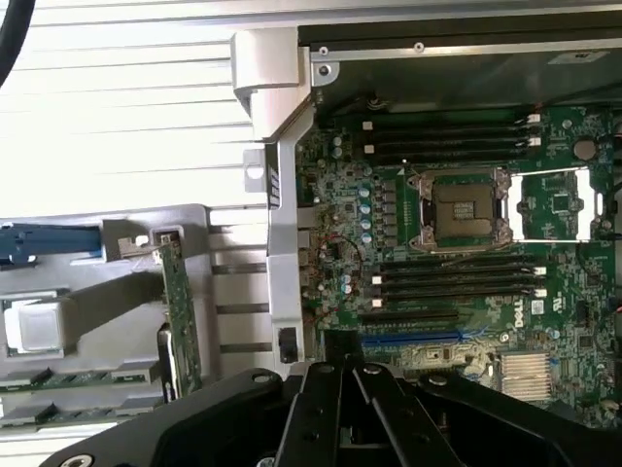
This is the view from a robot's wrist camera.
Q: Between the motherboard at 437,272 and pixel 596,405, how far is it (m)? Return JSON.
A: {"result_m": 0.200}
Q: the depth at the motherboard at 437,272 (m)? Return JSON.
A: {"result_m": 0.351}
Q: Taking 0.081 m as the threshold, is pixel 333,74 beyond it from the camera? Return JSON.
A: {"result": true}
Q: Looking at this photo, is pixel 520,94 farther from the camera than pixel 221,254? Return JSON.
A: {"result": false}
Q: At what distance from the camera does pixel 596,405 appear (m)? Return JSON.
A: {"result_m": 0.360}
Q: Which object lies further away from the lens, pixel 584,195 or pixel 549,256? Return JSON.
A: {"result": "pixel 549,256"}
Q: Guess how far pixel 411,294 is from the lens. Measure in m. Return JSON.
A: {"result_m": 0.352}
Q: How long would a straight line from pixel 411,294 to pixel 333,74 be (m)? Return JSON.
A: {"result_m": 0.220}
